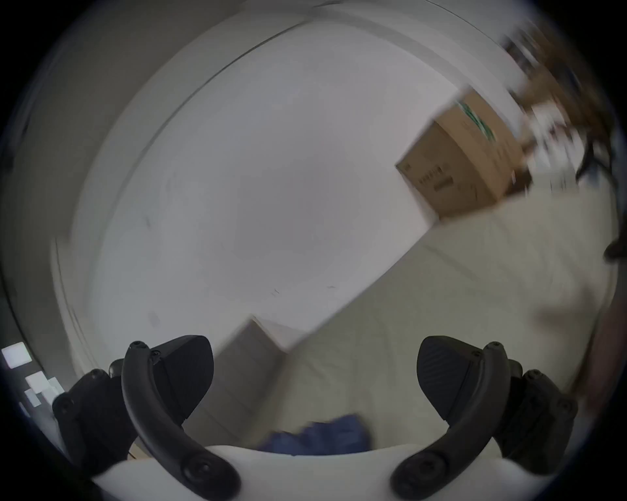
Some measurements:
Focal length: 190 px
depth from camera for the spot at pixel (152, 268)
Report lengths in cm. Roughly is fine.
Looks like 139 centimetres.

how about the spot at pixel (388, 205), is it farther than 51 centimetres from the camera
yes

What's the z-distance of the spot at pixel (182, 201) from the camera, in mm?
Close to 1331 millimetres.

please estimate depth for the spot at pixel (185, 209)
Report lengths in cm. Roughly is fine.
Maybe 133 centimetres.

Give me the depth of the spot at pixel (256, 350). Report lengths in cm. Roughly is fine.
Roughly 103 centimetres.

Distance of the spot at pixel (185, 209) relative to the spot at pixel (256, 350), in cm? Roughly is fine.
Roughly 127 centimetres in a straight line.

